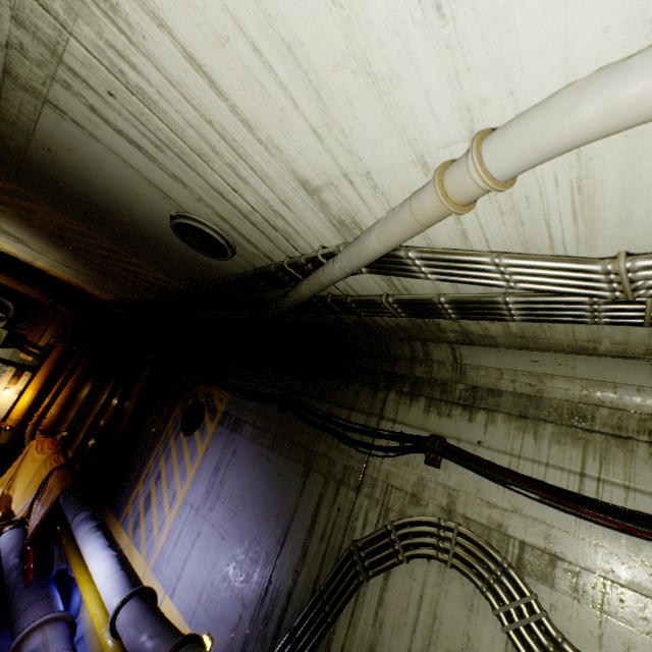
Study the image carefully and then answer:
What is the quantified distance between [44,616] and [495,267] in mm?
9164

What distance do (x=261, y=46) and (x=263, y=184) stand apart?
3.59 ft

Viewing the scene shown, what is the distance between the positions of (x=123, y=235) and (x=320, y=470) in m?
4.82

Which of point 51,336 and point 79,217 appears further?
point 51,336

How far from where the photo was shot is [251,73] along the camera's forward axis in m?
1.90

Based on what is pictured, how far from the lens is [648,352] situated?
302 centimetres

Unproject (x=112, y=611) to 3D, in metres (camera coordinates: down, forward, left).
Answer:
(4.05, 4.62, 3.03)

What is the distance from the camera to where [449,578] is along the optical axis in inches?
142

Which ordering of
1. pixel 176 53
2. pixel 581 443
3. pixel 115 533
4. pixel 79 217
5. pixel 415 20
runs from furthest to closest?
pixel 115 533 → pixel 79 217 → pixel 581 443 → pixel 176 53 → pixel 415 20

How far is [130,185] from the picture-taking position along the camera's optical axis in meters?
3.59

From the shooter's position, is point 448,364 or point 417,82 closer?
point 417,82

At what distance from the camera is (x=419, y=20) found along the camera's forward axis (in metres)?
1.40

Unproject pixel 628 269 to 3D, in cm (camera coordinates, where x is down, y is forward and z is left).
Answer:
(-35, 203, -188)

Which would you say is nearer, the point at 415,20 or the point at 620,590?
the point at 415,20

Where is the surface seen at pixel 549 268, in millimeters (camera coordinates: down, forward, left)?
(-400, 2264, -1553)

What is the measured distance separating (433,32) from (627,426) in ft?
13.0

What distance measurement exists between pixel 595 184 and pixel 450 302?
5.09 feet

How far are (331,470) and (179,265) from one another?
13.6 ft

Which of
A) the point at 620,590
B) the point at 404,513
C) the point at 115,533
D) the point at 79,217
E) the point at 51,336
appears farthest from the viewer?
the point at 51,336

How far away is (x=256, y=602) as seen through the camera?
4.80 meters

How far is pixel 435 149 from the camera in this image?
1.92 metres

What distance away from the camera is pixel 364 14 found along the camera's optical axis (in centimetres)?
145

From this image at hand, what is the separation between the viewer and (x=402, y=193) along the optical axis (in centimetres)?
231
